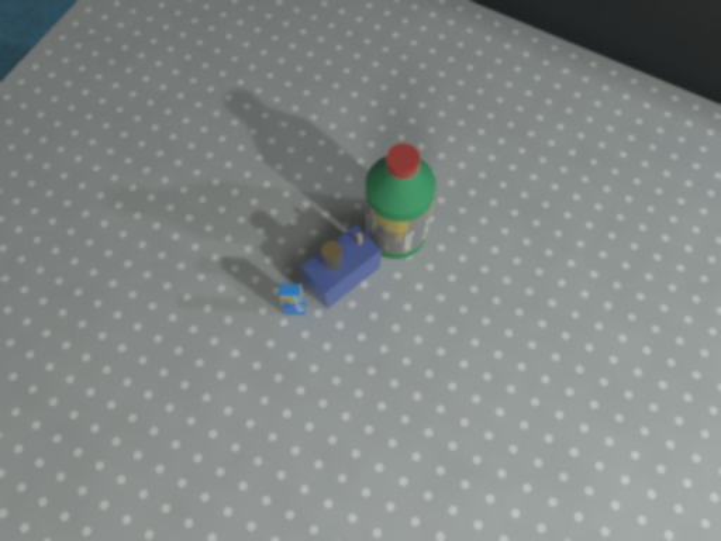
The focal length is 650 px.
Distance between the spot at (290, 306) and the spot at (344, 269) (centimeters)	6.6
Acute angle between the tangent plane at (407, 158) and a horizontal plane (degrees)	0
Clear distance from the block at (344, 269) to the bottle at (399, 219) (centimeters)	0.8
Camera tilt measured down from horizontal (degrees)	68
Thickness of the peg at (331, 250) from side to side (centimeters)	2.0
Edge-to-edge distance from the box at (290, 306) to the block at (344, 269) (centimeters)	1.4
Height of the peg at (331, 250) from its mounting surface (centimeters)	2.6
